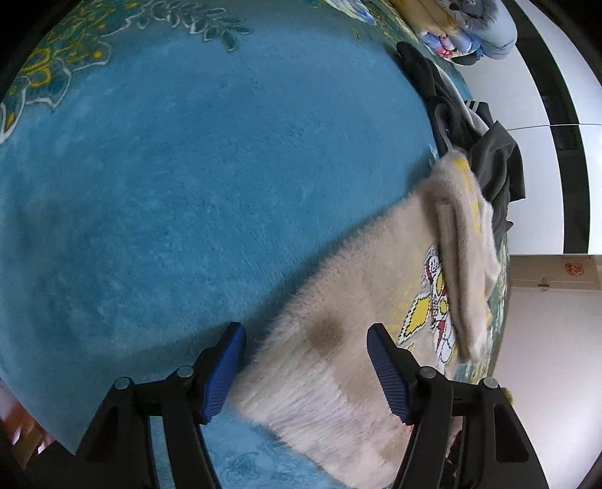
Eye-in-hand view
Input: what depth is the beige fleece sweater seen at (x=350, y=301) at
No need to be exact. Say it as you would aloud.
Output: Fourteen centimetres.
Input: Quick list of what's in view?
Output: Gripper fingers, blue floral bedding, fuzzy beige garment, dark clothing, folded fabrics, white panels
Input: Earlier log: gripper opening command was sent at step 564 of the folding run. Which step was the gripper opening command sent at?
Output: Step 564
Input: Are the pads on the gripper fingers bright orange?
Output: No, the pads are dark blue.
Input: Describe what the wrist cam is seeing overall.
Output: A black two-finger gripper is over a blue, plush-looking surface with a floral pattern near its edges. A fuzzy beige garment with a yellow, red and white design lies under and beyond the fingers, with dark clothing past it. White panels with a black band are on the right side.
Input: Tell me the distance between the beige fleece sweater seen at (x=350, y=301) and the point at (x=462, y=251). No need to be exact. Say it as you would aloud.
Output: Nineteen centimetres.
